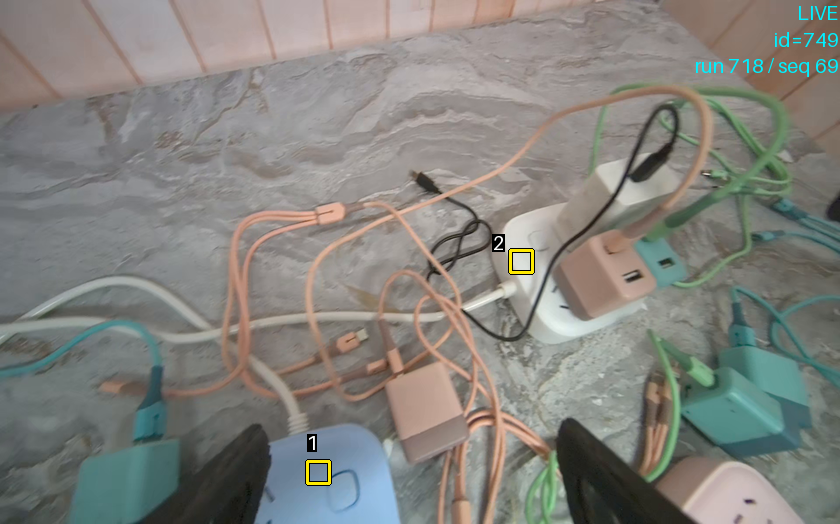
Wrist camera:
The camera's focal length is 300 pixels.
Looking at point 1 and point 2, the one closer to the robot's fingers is point 1.
